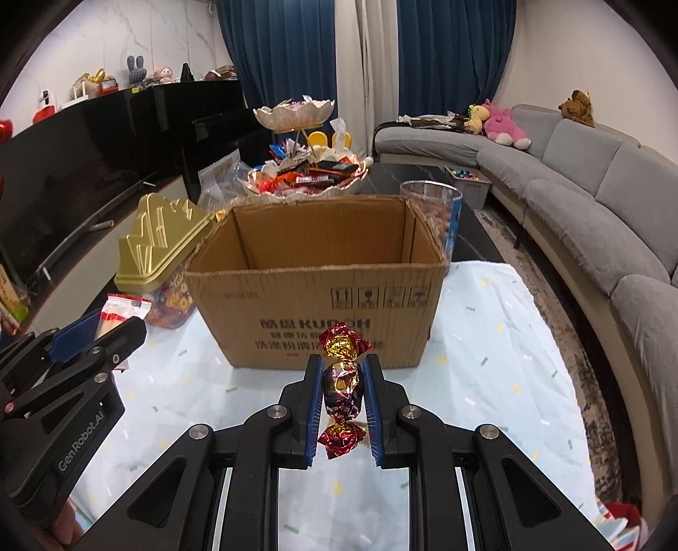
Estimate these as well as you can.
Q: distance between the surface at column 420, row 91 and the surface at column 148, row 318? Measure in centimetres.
270 centimetres
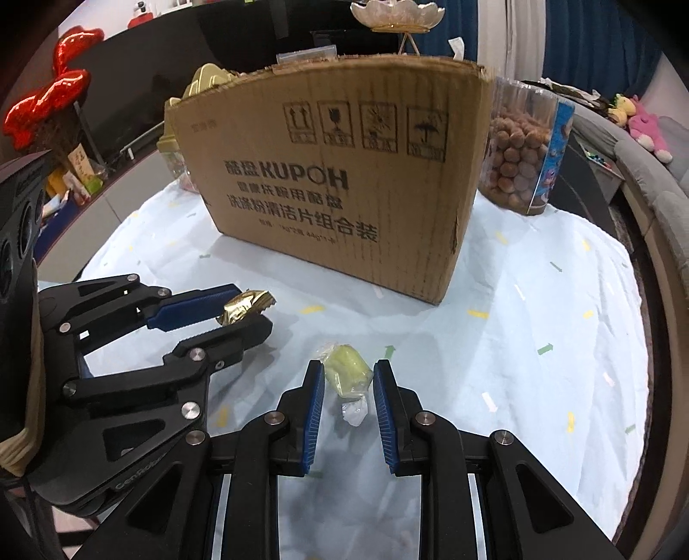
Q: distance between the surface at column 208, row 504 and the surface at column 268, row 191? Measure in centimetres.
18 centimetres
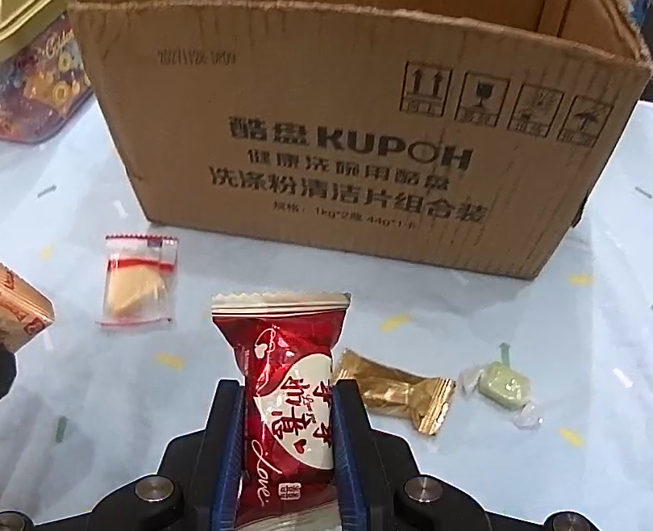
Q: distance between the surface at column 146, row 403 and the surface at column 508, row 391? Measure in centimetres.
18 centimetres
